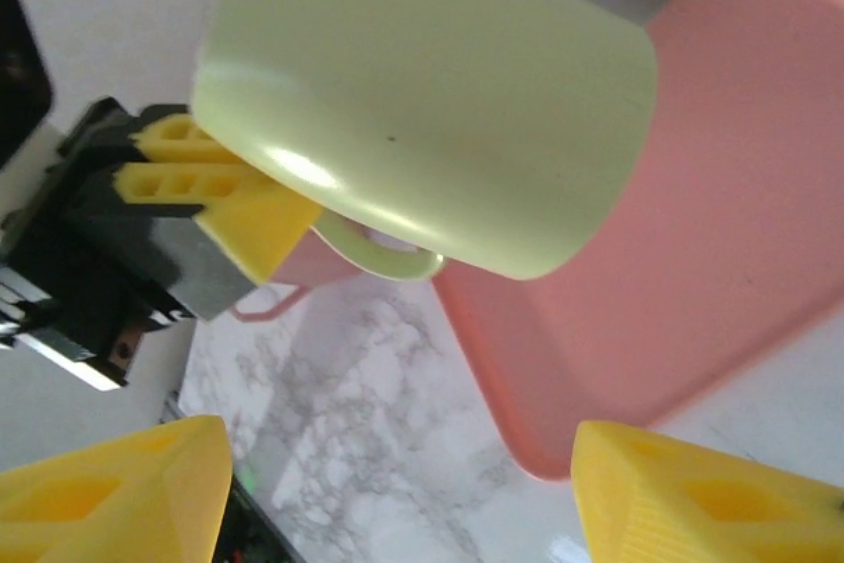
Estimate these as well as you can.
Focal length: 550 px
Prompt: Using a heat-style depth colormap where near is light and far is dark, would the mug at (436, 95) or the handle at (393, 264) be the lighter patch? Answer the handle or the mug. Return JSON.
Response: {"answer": "the mug"}

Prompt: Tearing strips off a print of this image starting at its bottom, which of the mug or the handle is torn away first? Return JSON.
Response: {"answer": "the handle"}

